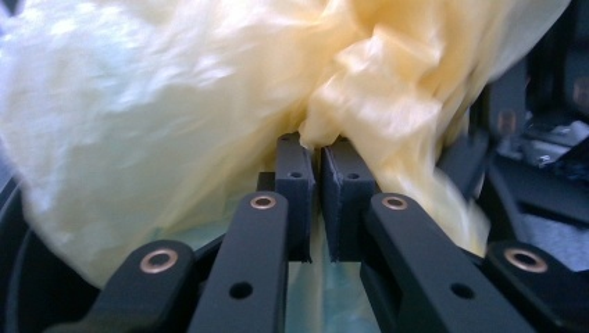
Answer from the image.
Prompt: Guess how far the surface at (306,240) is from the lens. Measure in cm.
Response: 9.0 centimetres

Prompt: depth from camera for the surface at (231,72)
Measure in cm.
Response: 11.0 centimetres

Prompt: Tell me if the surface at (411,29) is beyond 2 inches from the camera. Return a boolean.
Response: true

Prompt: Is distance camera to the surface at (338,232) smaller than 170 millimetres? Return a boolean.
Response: true

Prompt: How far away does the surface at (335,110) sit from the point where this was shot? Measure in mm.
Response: 103 millimetres

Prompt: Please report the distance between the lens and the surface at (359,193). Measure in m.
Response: 0.086 metres

